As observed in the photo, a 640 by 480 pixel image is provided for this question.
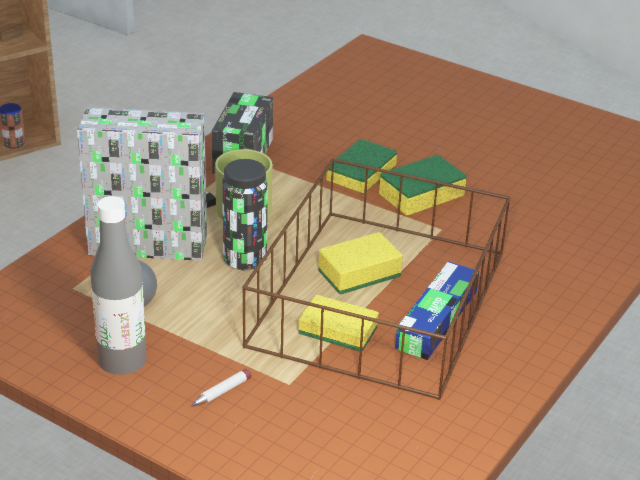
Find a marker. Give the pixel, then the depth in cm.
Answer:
(223,387), 151.8 cm

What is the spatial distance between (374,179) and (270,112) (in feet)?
0.66

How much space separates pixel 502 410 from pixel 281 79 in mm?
2825

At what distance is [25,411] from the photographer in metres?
2.86

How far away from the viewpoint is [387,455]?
144.8 centimetres

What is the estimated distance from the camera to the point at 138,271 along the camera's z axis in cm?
148.6

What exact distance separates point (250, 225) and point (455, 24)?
3090 millimetres

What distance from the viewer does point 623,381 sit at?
3.01m

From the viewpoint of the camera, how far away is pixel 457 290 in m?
1.65

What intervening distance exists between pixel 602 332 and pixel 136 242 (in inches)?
25.11

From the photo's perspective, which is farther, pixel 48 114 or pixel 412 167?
pixel 48 114

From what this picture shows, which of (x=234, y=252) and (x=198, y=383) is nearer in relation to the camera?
(x=198, y=383)

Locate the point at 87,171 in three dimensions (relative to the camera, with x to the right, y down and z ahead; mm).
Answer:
(-307, -91, 1671)

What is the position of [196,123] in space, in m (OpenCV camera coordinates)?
(-0.162, -0.153, 1.660)

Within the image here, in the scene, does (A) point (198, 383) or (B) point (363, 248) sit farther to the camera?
(B) point (363, 248)

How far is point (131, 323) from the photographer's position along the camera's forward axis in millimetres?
1510

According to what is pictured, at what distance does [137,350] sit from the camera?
1.54 metres

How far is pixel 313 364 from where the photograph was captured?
5.144 feet
